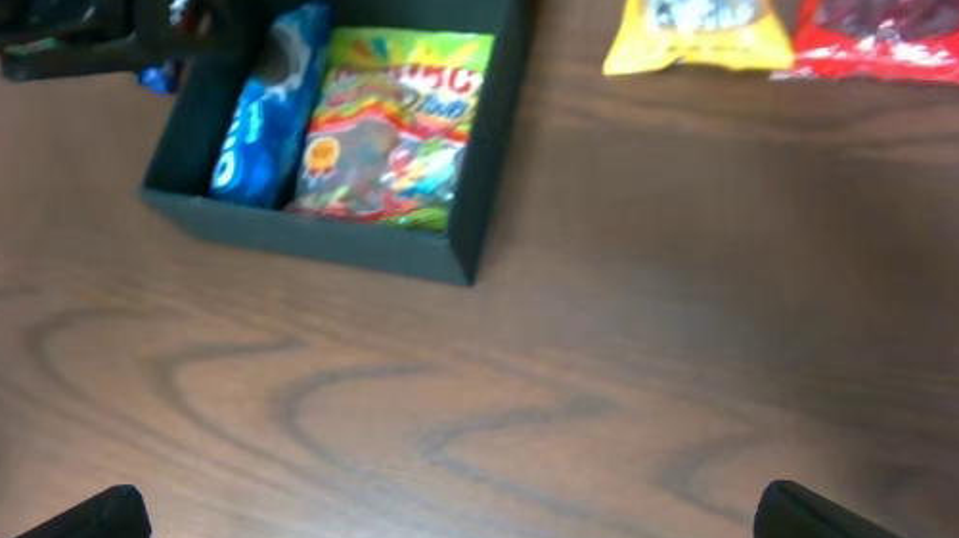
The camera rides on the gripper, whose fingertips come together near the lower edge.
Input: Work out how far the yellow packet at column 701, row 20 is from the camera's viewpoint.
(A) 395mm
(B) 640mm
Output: (A)
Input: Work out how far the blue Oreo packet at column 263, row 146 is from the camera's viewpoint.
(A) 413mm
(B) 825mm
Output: (A)
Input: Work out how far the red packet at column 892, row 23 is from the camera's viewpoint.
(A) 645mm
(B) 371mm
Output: (B)
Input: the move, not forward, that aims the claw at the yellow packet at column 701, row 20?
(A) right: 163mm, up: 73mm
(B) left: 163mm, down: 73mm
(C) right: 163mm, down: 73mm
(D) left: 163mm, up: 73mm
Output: (A)
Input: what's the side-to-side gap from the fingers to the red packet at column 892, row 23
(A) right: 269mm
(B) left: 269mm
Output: (A)
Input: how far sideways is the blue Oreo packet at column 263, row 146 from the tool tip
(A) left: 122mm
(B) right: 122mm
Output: (A)
